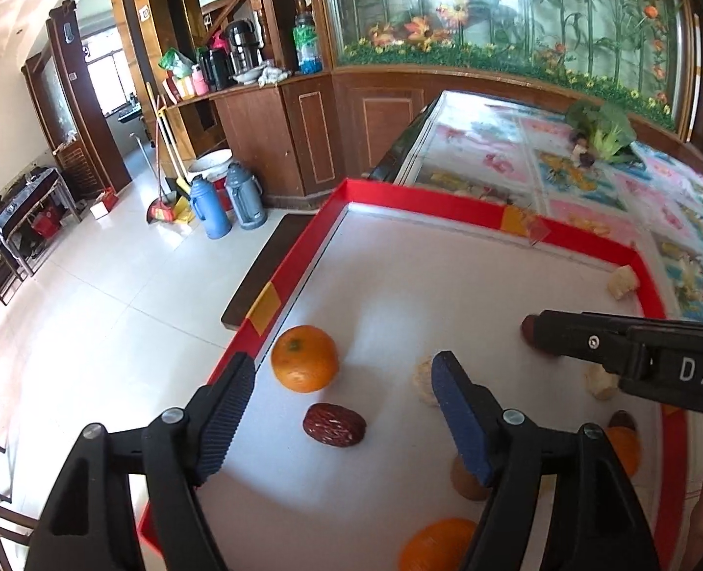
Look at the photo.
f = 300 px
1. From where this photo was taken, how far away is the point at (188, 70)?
111.2 centimetres
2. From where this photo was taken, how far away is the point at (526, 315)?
14.5 centimetres
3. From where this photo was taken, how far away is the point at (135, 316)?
119.5 centimetres
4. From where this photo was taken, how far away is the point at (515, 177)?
28.2 centimetres
